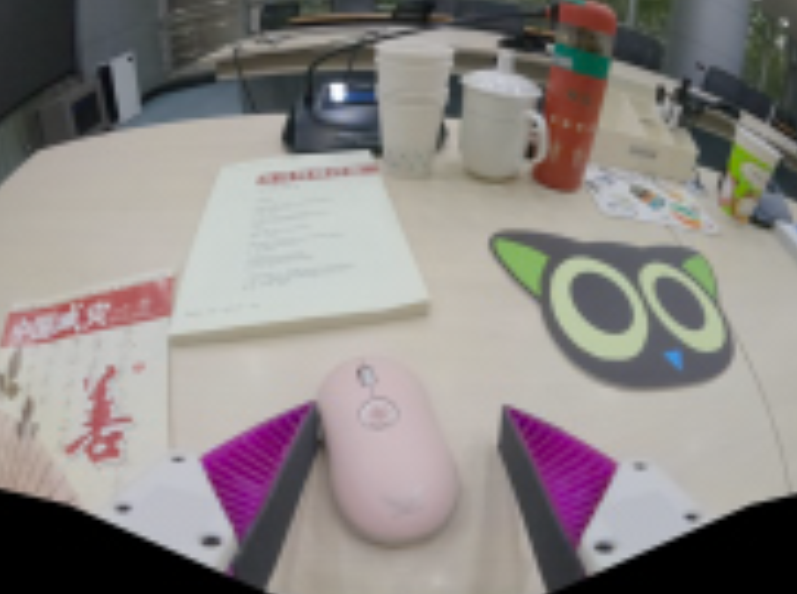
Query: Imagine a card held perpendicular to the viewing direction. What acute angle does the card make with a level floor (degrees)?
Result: 45°
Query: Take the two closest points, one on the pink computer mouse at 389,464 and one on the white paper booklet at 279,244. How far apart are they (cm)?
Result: 5.8 cm
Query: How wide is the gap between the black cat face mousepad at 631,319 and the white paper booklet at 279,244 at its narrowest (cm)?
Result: 7.3 cm
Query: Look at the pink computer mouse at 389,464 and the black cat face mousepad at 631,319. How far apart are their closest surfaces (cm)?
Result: 11.6 cm
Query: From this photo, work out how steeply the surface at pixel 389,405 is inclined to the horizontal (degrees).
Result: 10°
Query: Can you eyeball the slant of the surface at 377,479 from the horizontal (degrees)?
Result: 18°
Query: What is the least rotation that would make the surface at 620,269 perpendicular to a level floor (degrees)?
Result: 90°
